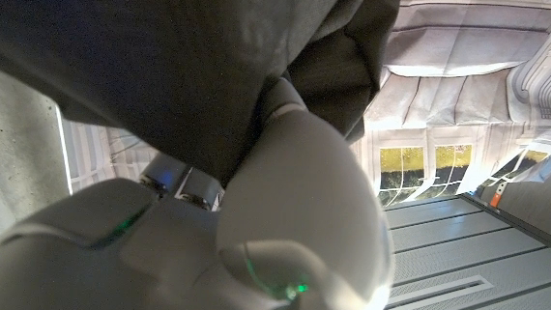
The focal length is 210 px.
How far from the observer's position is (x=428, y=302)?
1.261m

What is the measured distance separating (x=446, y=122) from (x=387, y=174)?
26.5cm

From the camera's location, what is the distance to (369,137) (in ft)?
2.351

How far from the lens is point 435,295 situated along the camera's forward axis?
4.271ft

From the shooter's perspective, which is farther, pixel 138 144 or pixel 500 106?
pixel 500 106

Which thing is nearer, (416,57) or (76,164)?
(76,164)

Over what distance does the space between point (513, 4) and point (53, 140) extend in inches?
46.45

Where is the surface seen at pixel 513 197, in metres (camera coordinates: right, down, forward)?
(1.883, 0.317, 1.864)

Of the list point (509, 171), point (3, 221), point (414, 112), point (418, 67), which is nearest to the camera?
point (3, 221)

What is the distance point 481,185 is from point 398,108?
0.546m

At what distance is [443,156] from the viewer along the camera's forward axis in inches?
30.04

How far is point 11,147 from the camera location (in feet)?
1.198

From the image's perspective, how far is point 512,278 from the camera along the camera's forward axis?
4.757ft

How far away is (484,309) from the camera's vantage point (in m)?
1.264

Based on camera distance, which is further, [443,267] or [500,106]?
[443,267]

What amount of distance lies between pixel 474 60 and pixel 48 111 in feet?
3.618

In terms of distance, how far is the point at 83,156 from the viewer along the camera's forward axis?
0.409 meters

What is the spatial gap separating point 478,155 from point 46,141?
1.231m

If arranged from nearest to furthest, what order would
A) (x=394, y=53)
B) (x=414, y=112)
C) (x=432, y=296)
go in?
(x=394, y=53)
(x=414, y=112)
(x=432, y=296)

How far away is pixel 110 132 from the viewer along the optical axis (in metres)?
0.474

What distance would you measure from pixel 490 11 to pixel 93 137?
104.9 cm

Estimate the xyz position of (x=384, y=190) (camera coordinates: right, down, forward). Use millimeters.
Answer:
(350, 109, 727)

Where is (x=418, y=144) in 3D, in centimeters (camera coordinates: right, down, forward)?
(46.4, -3.1, 74.7)
